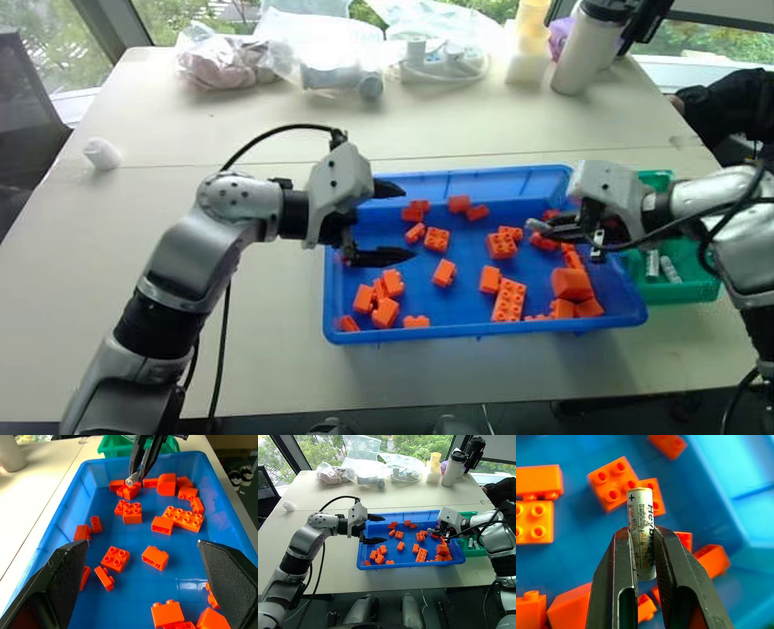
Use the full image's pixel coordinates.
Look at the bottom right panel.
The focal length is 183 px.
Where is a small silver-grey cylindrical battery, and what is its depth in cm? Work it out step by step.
Pixel: (641, 532)
Edges: (638, 487), (645, 579)
Size in pixels = sqrt((645 - 638)^2 + (579 - 487)^2) = 92 px
Actual size: about 4.8 cm
Distance = focal length * actual size / size in pixels = 183 * 4.8 / 92 = 9.5 cm
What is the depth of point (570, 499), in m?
0.141
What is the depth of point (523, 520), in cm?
12.3
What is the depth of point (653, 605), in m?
0.126
